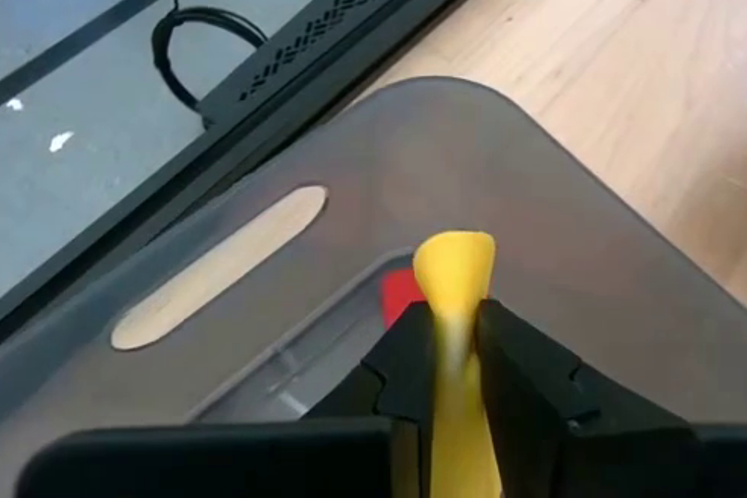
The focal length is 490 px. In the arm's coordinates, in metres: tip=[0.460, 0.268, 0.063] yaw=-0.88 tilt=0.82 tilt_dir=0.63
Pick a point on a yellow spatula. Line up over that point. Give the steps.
Yellow spatula: pixel (454, 255)
Spot straight below the gripper: (428, 370)
Offset right in the image ≈ 0.001 m
Offset up in the image ≈ 0.012 m
Image right, in the arm's axes = (cos(yaw), sin(yaw)) = (cos(-0.88), sin(-0.88)) = (0.637, -0.771)
Image up, in the arm's axes = (-sin(yaw), cos(yaw)) = (0.771, 0.637)
Move = offset right × image right + offset up × image up = 0.001 × (0.637, -0.771) + 0.012 × (0.771, 0.637) = (0.010, 0.007) m
Goal = tip + move = (0.460, 0.268) + (0.010, 0.007) = (0.470, 0.275) m
Distance to move = √(0.010² + 0.007²) = 0.012 m
Lined up to begin with (within 0.02 m)? 0.012 < 0.02, so yes
